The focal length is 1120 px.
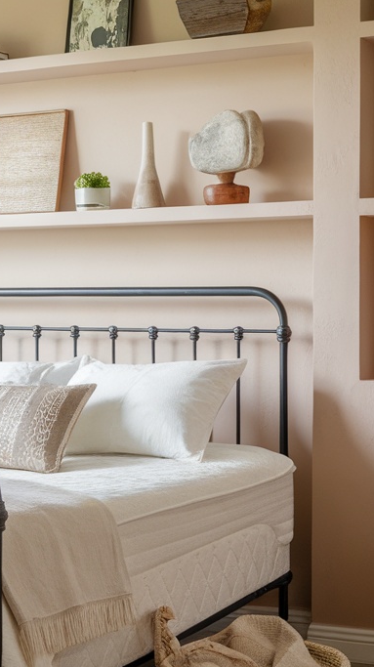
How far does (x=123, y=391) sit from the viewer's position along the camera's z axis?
349cm

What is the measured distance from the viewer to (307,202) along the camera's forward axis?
3600 millimetres

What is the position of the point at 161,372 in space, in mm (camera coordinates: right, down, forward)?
(-80, 123, 3536)

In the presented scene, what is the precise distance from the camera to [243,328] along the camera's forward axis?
3892 millimetres

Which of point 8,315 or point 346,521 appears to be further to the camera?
point 8,315

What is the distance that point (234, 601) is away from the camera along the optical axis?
311cm

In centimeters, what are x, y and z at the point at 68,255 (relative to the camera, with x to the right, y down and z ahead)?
(-44, -29, 424)

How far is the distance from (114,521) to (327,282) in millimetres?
1386

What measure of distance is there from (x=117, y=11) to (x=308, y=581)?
214 centimetres

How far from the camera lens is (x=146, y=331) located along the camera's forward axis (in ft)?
13.3

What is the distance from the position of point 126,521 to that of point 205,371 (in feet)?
3.52

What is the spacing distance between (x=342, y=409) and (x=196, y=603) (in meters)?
0.95

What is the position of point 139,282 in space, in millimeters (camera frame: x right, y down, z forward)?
(-174, -185, 4095)

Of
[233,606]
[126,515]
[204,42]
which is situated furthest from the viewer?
[204,42]

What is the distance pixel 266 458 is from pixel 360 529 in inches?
15.9

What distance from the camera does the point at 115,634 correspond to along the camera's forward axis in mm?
2453

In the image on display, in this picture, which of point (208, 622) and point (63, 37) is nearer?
point (208, 622)

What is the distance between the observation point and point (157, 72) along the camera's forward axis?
4.05m

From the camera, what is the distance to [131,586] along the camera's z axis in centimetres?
247

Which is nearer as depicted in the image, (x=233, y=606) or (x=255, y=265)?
(x=233, y=606)

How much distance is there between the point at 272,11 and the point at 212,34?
0.87 feet

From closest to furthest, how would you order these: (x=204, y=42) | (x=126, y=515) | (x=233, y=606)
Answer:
(x=126, y=515), (x=233, y=606), (x=204, y=42)

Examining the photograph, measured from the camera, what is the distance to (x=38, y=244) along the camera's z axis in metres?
4.30
